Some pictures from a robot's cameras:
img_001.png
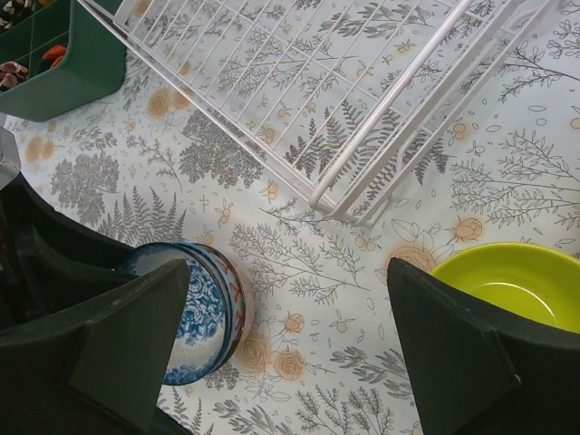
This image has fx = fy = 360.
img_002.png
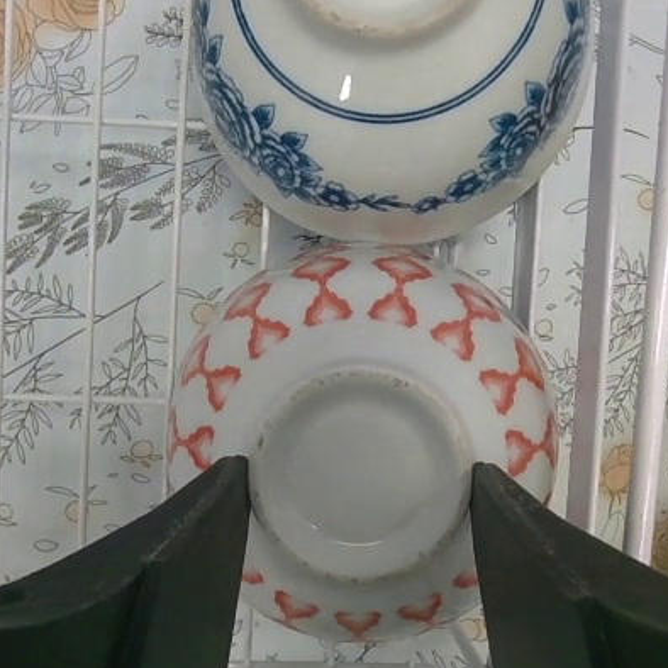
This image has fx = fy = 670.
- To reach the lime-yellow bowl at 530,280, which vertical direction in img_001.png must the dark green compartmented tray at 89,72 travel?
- down
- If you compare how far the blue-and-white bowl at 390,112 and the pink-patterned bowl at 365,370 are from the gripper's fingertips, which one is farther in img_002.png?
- the blue-and-white bowl
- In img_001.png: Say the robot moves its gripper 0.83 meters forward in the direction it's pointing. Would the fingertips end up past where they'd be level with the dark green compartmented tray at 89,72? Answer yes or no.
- yes
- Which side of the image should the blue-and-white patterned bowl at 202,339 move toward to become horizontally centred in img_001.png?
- right
